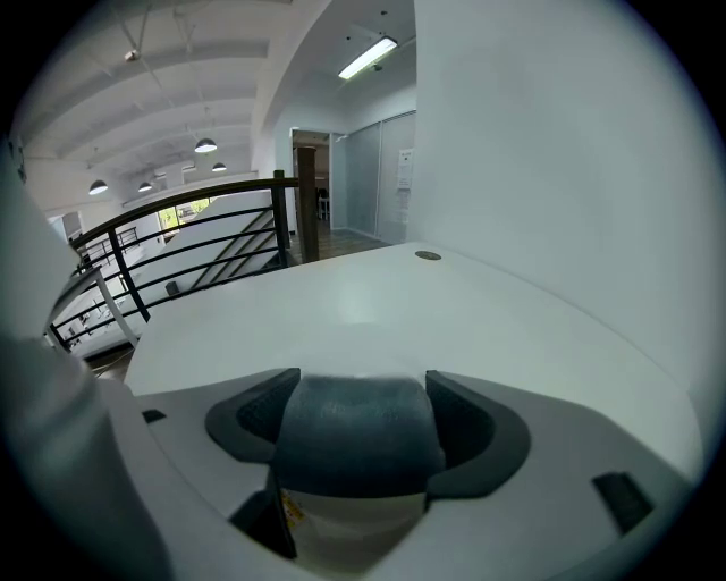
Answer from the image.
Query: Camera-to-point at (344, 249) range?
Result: 3.3 meters
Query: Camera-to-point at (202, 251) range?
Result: 1.7 meters
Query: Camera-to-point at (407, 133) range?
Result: 2.3 meters
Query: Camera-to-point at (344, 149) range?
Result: 3.7 meters
